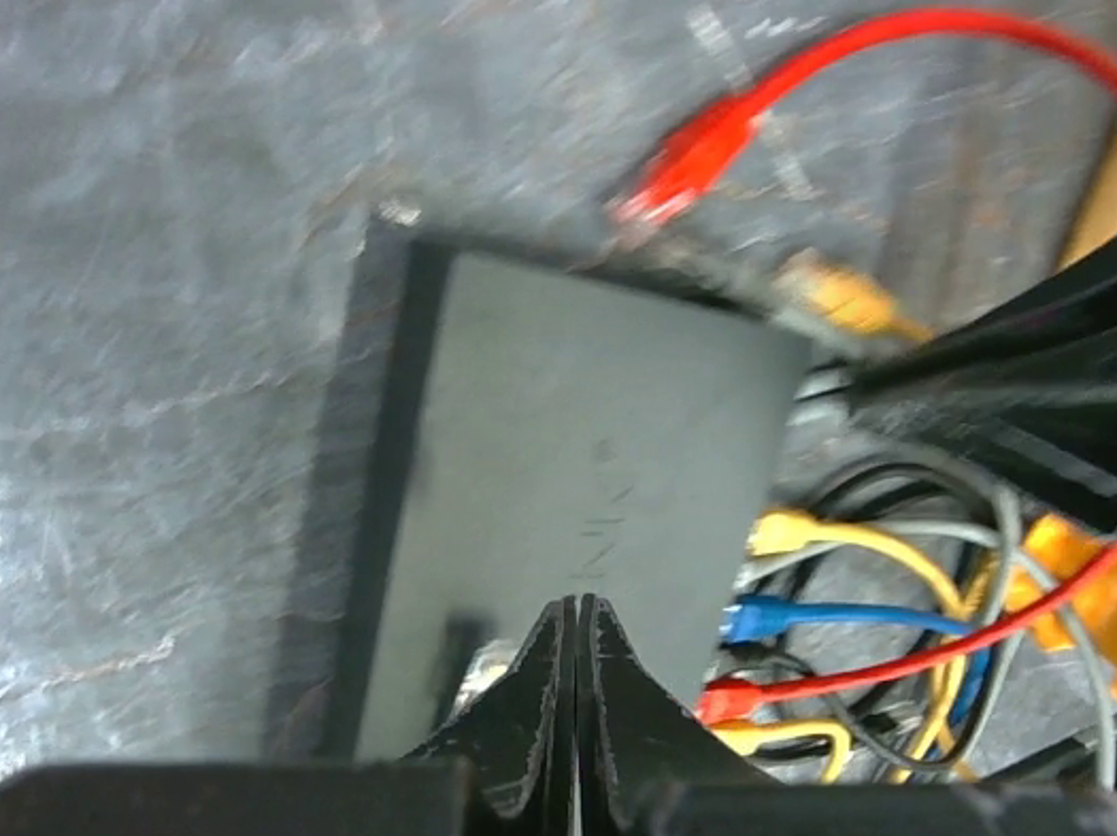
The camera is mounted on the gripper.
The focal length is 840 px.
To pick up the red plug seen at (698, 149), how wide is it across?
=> 15 mm
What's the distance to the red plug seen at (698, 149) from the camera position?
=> 197 mm
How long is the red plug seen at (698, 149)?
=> 39 mm
